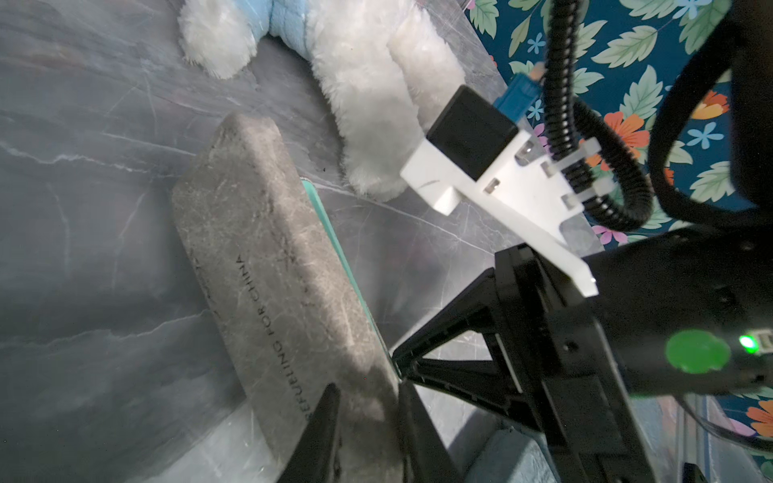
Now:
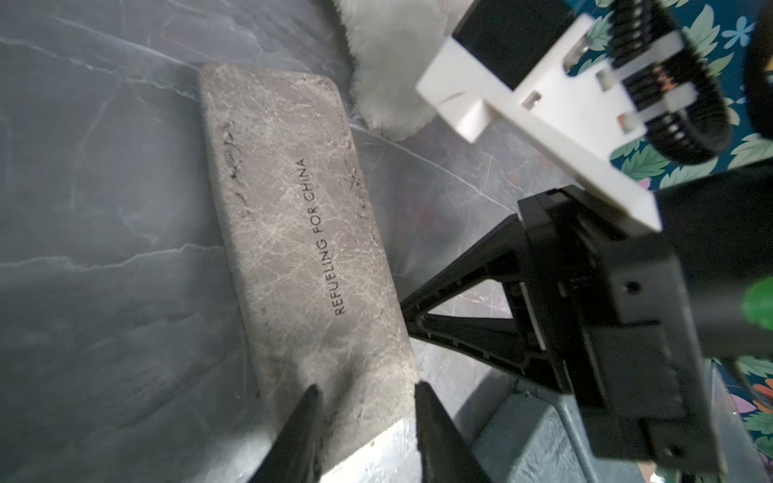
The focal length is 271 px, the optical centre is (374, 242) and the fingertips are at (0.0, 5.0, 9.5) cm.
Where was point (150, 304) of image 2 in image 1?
[173, 364]
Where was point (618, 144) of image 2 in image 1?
[564, 218]
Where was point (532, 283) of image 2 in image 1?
[504, 335]
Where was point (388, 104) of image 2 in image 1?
[373, 176]
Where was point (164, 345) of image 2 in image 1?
[184, 400]
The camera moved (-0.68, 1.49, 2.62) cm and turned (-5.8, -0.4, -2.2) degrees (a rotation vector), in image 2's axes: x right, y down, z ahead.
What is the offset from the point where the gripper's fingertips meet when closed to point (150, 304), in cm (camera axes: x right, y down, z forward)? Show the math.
Same point in image 1: (173, 364)
Lens distortion: small
Without the rotation = (173, 364) rotated by (5.8, 0.4, 2.2) degrees = (180, 325)
Parallax in x = 180 - 150 = 30 px
Pixels from centre = 180 - 374 = -194 px
Depth = (focal length * move right - pixels from centre * move ahead) / parallax = (271 * (-0.68) - (-194) * 2.62) / 30 = (-184.28 - (-508.28)) / 30 = 324 / 30 = 10.8 cm
Right of the camera ≈ -8.9 cm
Down from the camera ≈ 2.3 cm
From the fingertips = (right, down, depth) - fingertips = (-8.9, 2.3, 10.8) - (0.0, 5.0, 9.5) = (-8.9, -2.7, 1.3) cm
Would the fingertips close on that exact spot? no
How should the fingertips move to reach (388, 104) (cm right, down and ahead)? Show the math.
Same point in image 1: (373, 176)
Lens distortion: small, but non-square pixels can throw off triangulation
Estimated depth ≈ 17.1 cm
Right of the camera ≈ 0.9 cm
Down from the camera ≈ -8.2 cm
From the fingertips = (right, down, depth) - fingertips = (0.9, -8.2, 17.1) - (0.0, 5.0, 9.5) = (0.9, -13.2, 7.6) cm
Would the fingertips close on that exact spot? no
